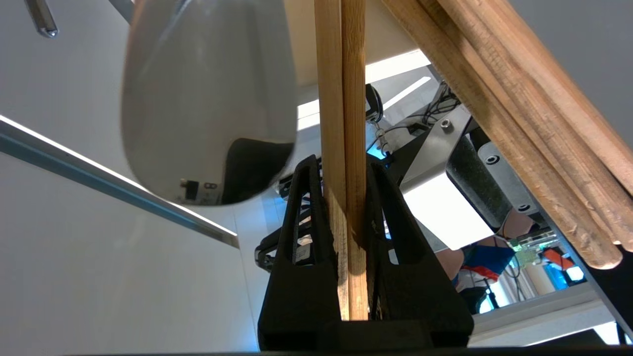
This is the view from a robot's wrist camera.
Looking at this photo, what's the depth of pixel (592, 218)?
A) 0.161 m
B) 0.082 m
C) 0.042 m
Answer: B)
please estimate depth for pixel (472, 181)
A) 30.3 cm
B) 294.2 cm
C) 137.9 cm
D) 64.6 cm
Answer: A)
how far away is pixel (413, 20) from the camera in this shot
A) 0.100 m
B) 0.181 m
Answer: A)
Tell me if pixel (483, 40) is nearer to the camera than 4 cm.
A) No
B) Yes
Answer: A)
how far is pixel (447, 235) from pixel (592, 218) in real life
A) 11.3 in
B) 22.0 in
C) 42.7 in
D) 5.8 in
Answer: A)
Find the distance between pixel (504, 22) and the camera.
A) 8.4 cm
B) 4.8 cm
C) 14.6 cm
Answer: A)
